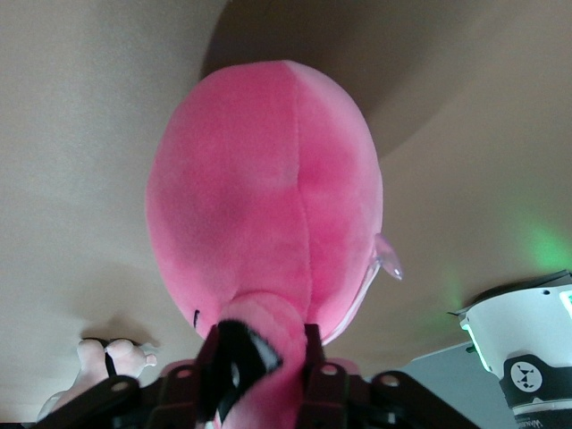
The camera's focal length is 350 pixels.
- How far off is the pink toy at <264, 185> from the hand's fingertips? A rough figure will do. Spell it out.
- Eight centimetres
